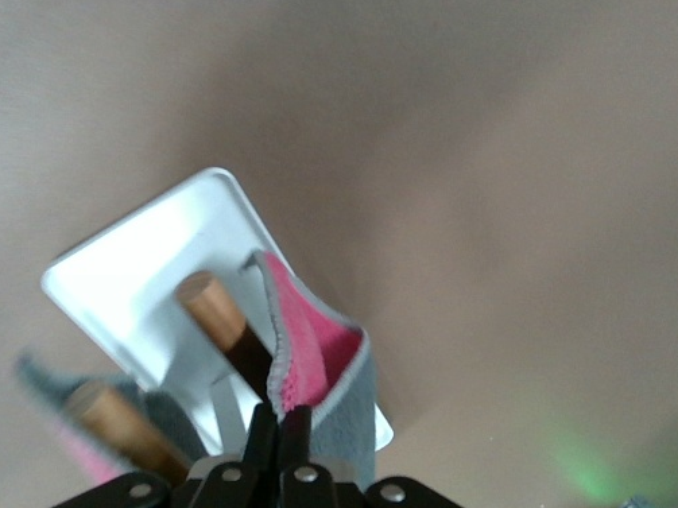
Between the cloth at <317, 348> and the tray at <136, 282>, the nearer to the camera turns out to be the cloth.
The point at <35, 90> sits 21.4 cm from the camera.
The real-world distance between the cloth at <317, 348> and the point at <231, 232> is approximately 8.4 cm.
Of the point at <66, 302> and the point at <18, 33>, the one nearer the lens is the point at <18, 33>.
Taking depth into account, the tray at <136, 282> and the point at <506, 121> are 22.1 cm apart.
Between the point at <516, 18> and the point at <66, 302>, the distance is 27.3 cm.
